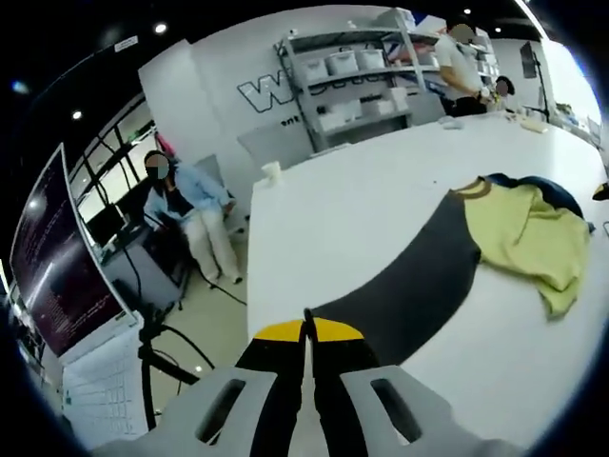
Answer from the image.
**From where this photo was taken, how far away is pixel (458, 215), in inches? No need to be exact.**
12 in

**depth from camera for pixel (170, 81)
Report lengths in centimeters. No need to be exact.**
145 cm

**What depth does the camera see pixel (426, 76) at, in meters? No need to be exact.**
2.16 m

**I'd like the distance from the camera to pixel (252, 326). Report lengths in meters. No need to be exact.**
0.27 m

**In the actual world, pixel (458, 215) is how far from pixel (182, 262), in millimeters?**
2240 mm

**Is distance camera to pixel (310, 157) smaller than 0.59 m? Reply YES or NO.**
NO

